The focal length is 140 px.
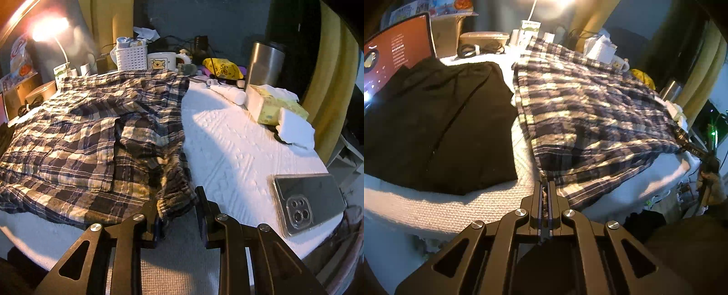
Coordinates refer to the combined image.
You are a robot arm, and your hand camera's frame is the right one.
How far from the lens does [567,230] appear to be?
69 mm

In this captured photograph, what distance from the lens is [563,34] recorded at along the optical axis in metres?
0.407

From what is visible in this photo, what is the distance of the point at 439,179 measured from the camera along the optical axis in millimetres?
97

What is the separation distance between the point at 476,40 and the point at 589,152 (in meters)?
0.429

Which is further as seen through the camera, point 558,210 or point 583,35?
point 583,35

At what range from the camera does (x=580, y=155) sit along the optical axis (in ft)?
0.507

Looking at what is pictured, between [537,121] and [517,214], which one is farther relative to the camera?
[537,121]

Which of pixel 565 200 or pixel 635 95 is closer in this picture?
pixel 565 200

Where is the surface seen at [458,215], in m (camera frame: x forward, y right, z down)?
(0.093, -0.074, 0.056)

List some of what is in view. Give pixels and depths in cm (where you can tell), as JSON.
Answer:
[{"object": "lit monitor", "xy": [398, 50]}, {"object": "white textured cloth", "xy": [443, 204], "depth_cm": 9.3}, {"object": "folded black garment", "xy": [432, 125], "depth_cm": 11.8}]

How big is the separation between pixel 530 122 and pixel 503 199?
0.310 ft

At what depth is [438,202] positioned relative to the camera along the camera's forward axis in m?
0.091

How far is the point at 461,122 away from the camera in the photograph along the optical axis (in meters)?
0.134

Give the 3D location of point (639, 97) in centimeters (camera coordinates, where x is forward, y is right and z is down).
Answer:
(32.6, 28.3, -15.6)

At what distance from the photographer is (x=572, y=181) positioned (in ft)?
0.448

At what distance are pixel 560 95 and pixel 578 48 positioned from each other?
1.554 feet

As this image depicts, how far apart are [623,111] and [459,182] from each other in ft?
0.938

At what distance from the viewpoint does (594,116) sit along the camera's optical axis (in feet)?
0.629
